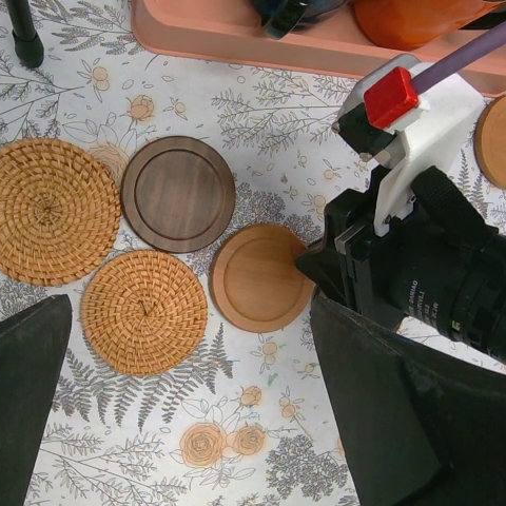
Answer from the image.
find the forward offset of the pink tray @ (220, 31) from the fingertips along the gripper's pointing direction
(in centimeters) That'd be 22.0 cm.
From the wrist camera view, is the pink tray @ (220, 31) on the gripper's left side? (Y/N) N
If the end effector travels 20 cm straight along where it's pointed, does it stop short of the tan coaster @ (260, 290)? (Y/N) N
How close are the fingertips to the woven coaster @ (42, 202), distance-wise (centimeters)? roughly 19.4 cm
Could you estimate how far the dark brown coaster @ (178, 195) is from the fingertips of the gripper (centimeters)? It's 18.3 cm.
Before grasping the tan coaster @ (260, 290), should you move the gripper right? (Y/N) Y
